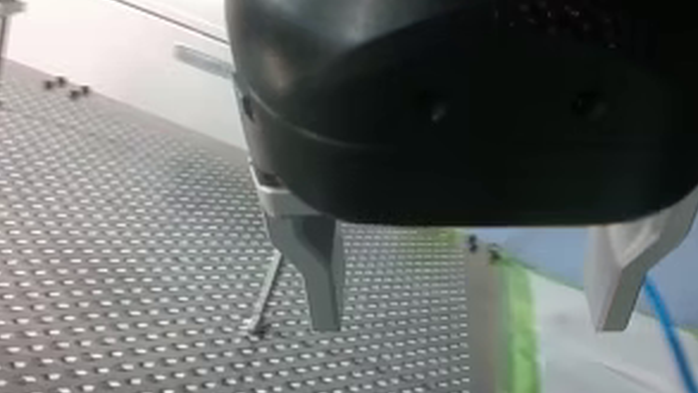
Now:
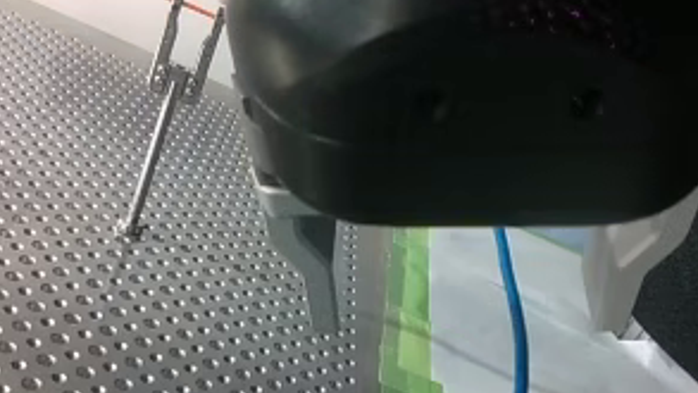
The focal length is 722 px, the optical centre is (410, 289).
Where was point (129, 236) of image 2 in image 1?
[256, 335]
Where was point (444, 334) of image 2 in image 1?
out of view
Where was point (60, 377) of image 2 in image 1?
out of view
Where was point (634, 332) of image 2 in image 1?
out of view
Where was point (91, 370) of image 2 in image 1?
out of view
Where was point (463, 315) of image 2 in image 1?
out of view
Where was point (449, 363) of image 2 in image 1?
out of view
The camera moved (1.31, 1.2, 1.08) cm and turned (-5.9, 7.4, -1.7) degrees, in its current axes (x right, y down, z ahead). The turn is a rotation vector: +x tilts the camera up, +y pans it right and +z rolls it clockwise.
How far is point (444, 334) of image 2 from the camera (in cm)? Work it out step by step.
Match in image 1: out of view, so can't triangulate
Depth by eye ~ 60.5 cm
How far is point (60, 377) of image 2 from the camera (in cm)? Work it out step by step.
Match in image 1: out of view, so can't triangulate
Depth by eye ~ 37.6 cm
